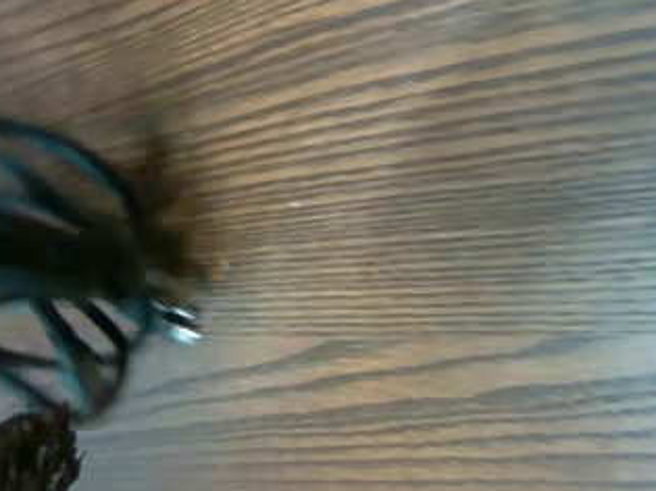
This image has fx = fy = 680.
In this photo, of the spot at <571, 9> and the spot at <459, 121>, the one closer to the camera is the spot at <571, 9>.
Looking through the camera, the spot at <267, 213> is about 20.3 centimetres away.
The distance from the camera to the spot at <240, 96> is 18.6 centimetres.
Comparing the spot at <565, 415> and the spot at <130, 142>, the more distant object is the spot at <130, 142>.
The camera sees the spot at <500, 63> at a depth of 14.0 centimetres.
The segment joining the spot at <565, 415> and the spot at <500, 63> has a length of 9.7 centimetres.
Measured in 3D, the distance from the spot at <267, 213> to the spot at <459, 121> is 7.1 centimetres.
